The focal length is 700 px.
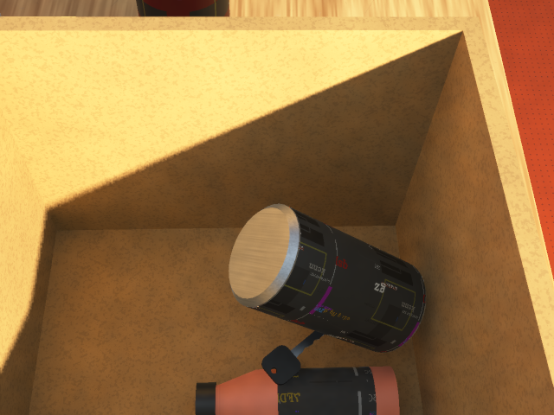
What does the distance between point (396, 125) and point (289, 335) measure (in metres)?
0.176

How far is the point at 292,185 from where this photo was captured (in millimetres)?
524

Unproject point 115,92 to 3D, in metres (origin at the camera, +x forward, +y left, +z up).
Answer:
(0.430, 0.100, 0.071)

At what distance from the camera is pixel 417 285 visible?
460 mm

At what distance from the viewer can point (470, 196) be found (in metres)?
0.388

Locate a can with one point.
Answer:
[325,280]

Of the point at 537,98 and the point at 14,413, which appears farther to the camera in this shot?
the point at 537,98

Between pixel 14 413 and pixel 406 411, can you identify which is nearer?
pixel 14 413

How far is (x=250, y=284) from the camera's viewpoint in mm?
415

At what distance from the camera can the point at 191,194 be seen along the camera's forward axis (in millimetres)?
529

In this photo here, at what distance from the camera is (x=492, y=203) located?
0.354 m

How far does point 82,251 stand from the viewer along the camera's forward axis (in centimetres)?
55.7

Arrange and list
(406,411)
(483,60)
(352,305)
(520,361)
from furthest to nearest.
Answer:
(406,411) → (352,305) → (483,60) → (520,361)

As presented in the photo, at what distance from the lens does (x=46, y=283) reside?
534mm

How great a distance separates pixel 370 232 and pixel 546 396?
0.955 feet

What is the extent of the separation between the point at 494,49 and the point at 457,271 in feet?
1.193

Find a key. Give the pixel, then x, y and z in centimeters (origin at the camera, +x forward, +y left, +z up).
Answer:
(286,360), at (46.3, -0.7, -10.2)

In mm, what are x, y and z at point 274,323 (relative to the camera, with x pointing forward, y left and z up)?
(529, 2, -88)

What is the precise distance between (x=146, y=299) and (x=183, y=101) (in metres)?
0.174
